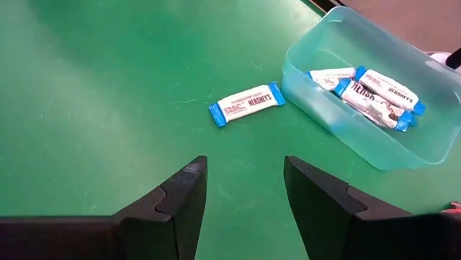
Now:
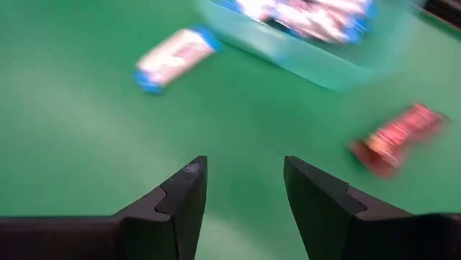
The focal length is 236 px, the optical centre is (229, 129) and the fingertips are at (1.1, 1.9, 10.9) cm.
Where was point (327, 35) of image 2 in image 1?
[380, 120]
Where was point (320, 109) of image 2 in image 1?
[363, 181]
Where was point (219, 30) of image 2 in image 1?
[290, 91]
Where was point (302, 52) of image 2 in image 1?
[360, 127]
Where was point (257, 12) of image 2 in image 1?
[327, 86]
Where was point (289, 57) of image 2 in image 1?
[347, 129]
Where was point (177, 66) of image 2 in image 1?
[245, 109]
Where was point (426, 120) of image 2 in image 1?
out of view
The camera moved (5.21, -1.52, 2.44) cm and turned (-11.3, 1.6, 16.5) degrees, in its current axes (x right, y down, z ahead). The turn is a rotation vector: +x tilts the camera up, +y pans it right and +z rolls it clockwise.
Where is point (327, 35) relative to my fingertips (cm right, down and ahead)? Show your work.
Same point in image 1: (380, 120)
Lens distortion: small
Without the rotation = (380, 120) rotated by (11.3, -1.6, -16.5) degrees = (362, 30)
Parallax in x = 362 - 327 = 35 px
Pixels from centre = 362 - 229 = 133 px
Depth = (focal length × move right - pixels from centre × move ahead) / parallax = (236 × 5.21 - 133 × 2.44) / 35 = (1229.56 - 324.52) / 35 = 905.04 / 35 = 25.9 cm
Right of the camera ≈ 10.8 cm
Down from the camera ≈ -10.5 cm
From the fingertips = (right, down, depth) - fingertips = (10.8, -10.5, 25.9) - (1.1, 1.9, 10.9) = (9.7, -12.4, 15.0) cm
Is that point where the fingertips would close? no
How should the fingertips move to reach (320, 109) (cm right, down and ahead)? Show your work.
Same point in image 1: (363, 181)
Lens distortion: small
Without the rotation = (363, 181) rotated by (11.3, -1.6, -16.5) degrees = (356, 96)
Parallax in x = 356 - 320 = 36 px
Pixels from centre = 356 - 229 = 127 px
Depth = (focal length × move right - pixels from centre × move ahead) / parallax = (236 × 5.21 - 127 × 2.44) / 36 = (1229.56 - 309.88) / 36 = 919.68 / 36 = 25.5 cm
Right of the camera = (x - centre x) × depth / focal length = (320 - 229) × 25.5 / 236 = 9.8 cm
Down from the camera = (y - centre y) × depth / focal length = (109 - 129) × 25.5 / 236 = -2.2 cm
From the fingertips = (right, down, depth) - fingertips = (9.8, -2.2, 25.5) - (1.1, 1.9, 10.9) = (8.7, -4.1, 14.6) cm
Is that point where the fingertips would close? no
